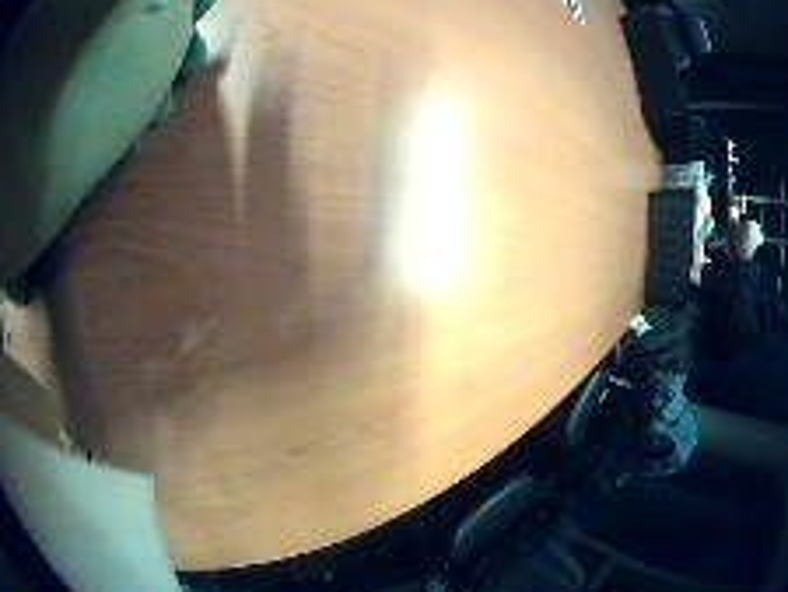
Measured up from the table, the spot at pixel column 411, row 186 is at 0.0 inches.
